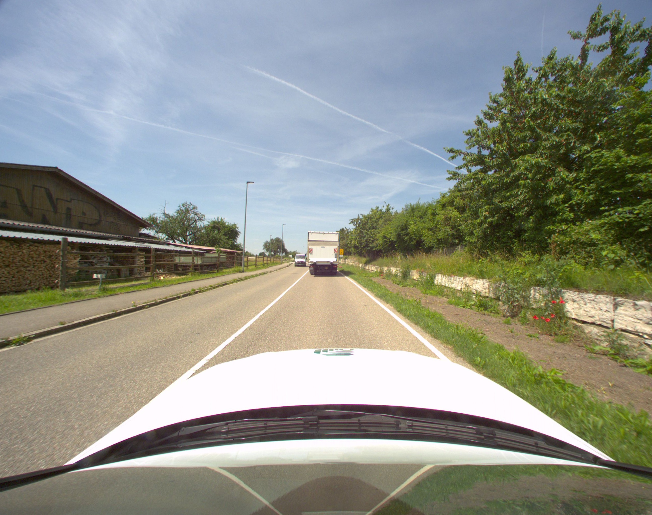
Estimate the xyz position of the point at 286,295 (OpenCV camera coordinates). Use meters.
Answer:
(-1.80, 1.59, 9.95)

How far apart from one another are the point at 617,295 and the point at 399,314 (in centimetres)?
401

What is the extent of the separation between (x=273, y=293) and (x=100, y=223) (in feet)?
60.5

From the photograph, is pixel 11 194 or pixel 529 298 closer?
pixel 529 298

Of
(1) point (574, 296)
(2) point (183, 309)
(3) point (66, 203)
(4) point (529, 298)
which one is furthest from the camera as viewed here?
(3) point (66, 203)

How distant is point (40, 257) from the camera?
10.2 m

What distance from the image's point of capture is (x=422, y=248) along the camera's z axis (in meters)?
18.4

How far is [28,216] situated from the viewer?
14.6 meters

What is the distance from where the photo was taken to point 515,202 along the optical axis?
7.79 metres

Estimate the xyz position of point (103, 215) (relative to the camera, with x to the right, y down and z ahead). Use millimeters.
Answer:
(-18044, -3210, 19404)

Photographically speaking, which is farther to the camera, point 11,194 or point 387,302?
point 11,194

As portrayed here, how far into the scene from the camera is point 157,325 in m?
5.60

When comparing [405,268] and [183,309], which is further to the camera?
[405,268]

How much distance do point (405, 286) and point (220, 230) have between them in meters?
39.8

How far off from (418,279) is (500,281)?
6.37 metres

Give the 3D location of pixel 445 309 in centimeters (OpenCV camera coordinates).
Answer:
(349, 161, 741)

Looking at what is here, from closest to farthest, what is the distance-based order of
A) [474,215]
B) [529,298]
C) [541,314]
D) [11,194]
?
1. [541,314]
2. [529,298]
3. [474,215]
4. [11,194]

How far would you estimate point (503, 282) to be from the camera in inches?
279

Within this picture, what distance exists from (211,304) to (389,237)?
17900 mm

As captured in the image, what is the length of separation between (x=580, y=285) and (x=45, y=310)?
12365 mm

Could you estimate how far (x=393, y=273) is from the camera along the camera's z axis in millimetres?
17890

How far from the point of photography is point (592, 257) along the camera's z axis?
6.17 meters

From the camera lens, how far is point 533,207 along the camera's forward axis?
7.97 metres
